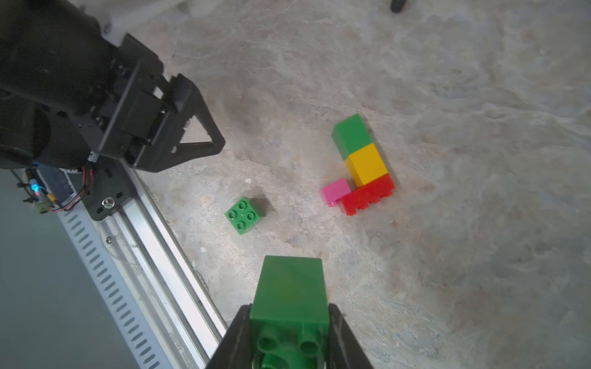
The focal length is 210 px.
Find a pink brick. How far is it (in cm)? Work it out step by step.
Pixel: (335, 190)
Edges: (324, 199), (349, 186)
Size in pixels = sqrt((349 - 324)^2 + (199 - 186)^2) = 28 px
Actual size ≈ 3.3 cm
Distance from the camera = focal length * actual size / size in pixels = 210 * 3.3 / 28 = 24.8 cm
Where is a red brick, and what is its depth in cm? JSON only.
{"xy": [368, 194], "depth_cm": 24.8}
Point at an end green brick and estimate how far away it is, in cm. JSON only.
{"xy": [351, 134], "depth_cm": 25.6}
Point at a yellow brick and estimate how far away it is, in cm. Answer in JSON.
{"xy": [368, 164], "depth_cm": 25.0}
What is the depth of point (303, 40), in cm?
30.5
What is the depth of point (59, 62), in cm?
11.5
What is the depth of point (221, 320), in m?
0.284
